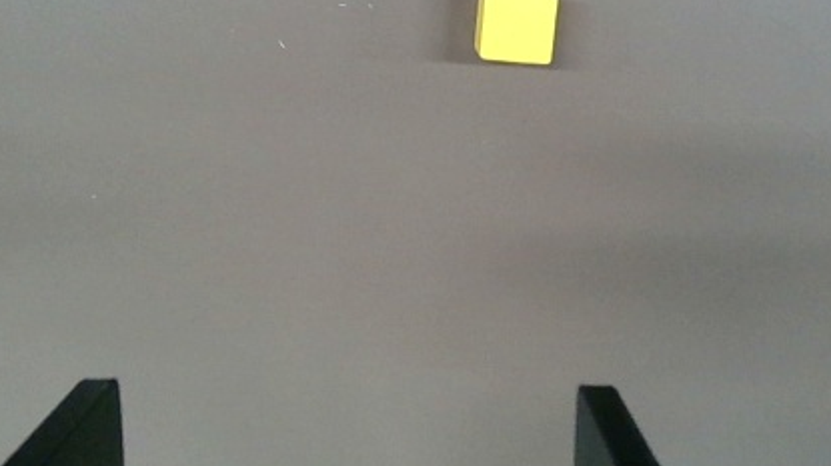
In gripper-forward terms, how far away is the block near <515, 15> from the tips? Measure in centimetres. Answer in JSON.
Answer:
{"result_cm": 37.7}
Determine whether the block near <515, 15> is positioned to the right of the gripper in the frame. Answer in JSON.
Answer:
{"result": true}
